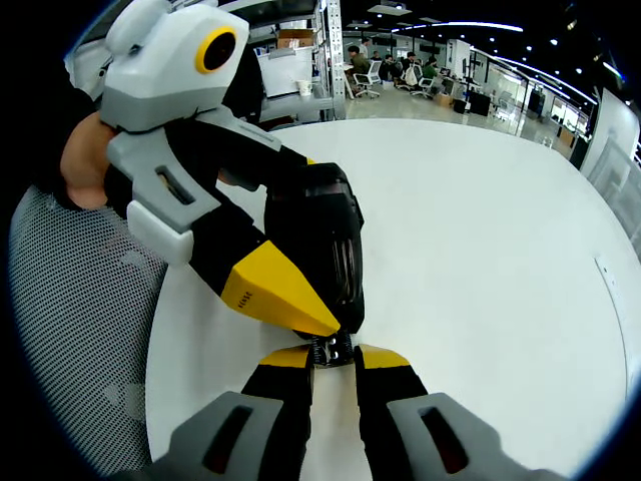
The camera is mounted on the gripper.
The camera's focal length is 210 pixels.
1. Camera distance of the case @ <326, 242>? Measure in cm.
Its depth is about 9.4 cm.
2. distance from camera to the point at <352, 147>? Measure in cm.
It's 29.7 cm away.
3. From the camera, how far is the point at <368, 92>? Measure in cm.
Somewhere near 324.3 cm.
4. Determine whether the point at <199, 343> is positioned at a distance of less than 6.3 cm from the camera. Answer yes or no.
no
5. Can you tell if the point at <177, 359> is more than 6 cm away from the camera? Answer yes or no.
yes
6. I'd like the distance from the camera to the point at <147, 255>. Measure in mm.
Approximately 175 mm.
